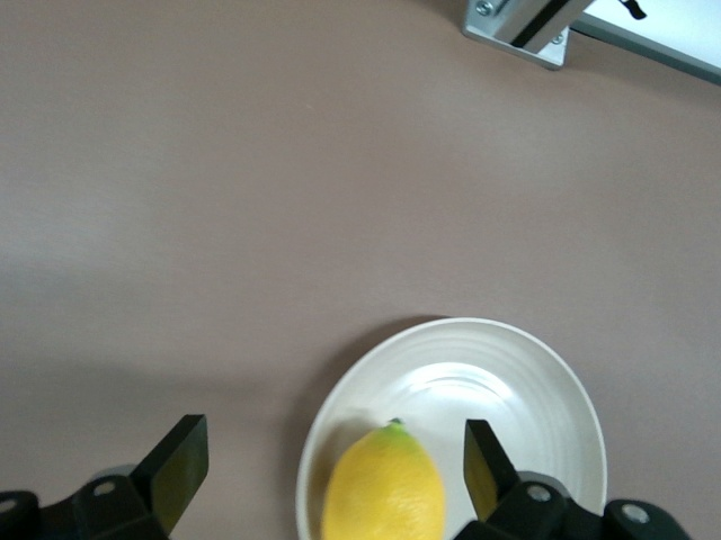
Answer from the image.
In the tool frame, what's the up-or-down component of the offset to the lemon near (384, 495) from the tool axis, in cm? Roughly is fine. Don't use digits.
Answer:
Down by five centimetres.
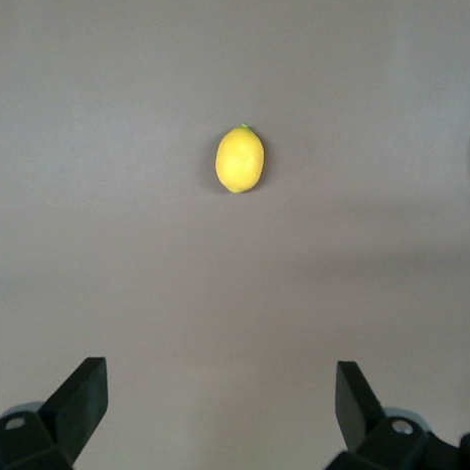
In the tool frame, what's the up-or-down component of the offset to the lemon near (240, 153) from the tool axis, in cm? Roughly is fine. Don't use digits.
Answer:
Up by fourteen centimetres.
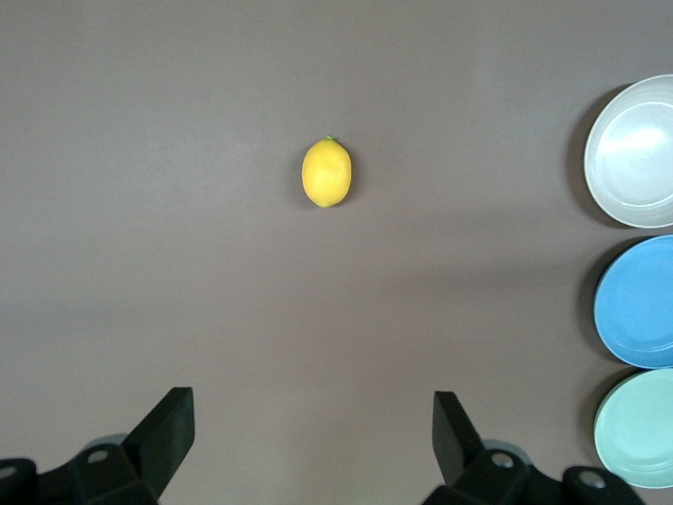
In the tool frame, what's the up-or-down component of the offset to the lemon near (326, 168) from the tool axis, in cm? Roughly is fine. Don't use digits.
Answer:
Up by fourteen centimetres.
